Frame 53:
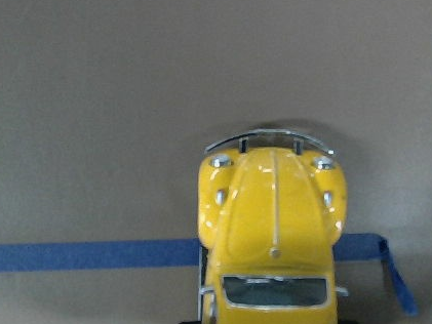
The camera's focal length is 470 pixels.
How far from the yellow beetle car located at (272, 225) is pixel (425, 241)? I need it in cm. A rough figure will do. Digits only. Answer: 7
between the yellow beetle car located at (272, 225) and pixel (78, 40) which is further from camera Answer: pixel (78, 40)
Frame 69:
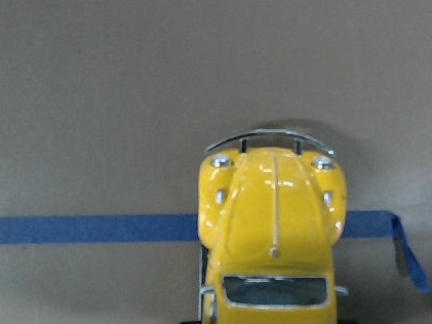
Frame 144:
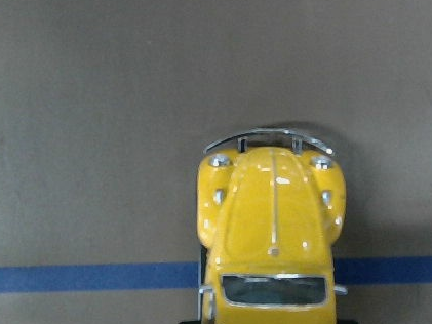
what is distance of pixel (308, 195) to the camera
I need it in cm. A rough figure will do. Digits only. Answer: 14
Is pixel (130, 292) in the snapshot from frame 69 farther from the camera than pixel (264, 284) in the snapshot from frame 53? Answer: Yes
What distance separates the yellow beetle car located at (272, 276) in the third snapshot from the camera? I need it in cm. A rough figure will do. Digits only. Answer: 14
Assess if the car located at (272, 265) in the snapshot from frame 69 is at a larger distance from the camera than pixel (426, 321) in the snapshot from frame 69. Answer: No
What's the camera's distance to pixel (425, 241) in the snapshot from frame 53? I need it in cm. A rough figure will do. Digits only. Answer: 17
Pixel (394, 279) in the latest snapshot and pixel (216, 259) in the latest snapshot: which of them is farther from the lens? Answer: pixel (394, 279) in the latest snapshot
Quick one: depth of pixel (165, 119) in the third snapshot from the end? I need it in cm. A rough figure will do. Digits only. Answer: 17
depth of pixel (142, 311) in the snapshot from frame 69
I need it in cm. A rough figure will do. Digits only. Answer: 18
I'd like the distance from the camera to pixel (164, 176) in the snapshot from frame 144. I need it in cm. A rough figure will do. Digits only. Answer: 17
